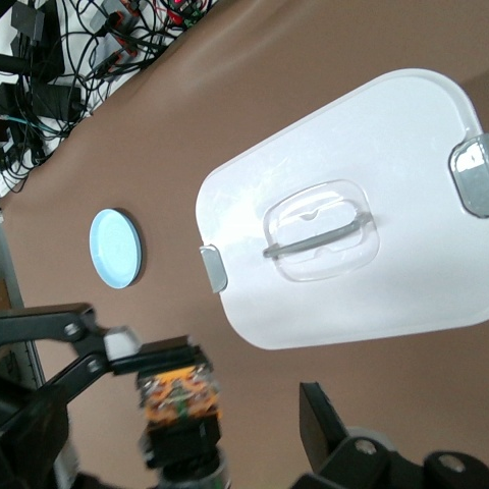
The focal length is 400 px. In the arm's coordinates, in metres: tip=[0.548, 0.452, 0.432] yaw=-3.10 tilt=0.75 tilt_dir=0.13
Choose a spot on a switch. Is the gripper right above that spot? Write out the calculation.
Switch: at (179, 396)
Where the gripper would land: (399, 269)
Gap right in the image ~ -0.054 m
Gap up in the image ~ -0.045 m
Image right, in the arm's axes = (cos(yaw), sin(yaw)) = (cos(-3.10), sin(-3.10)) = (-0.999, -0.042)
Image up, in the arm's axes = (-sin(yaw), cos(yaw)) = (0.042, -0.999)
Move = gap right * image right + gap up * image up = -0.054 * (-0.999, -0.042) + (-0.045) * (0.042, -0.999) = (0.052, 0.047) m
Target = tip + move = (0.548, 0.452) + (0.052, 0.047) = (0.600, 0.499) m
Length of the move = sqrt(0.052**2 + 0.047**2) = 0.070 m
Lined up (within 0.02 m)? 0.070 >= 0.02, so no
